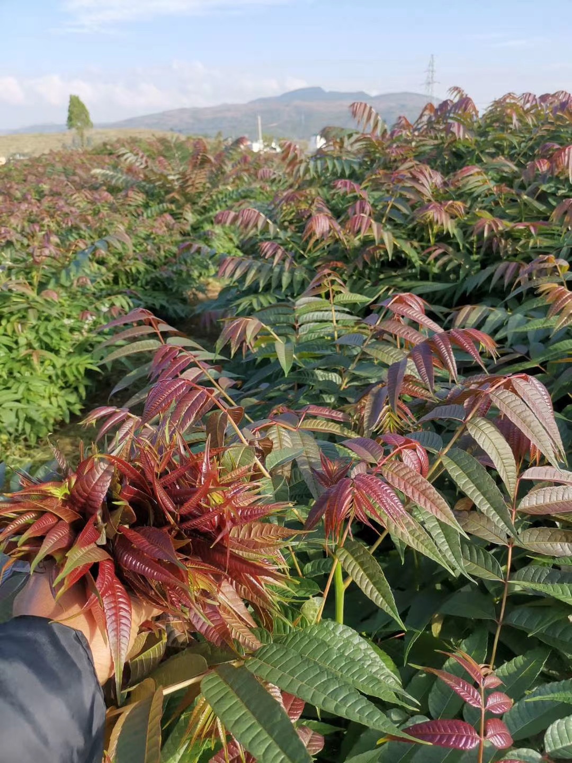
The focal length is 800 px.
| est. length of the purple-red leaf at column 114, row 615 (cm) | 10.7 |
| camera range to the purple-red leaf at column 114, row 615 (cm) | 63.3 |
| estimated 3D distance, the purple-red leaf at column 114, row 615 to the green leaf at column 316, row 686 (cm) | 17.3 |
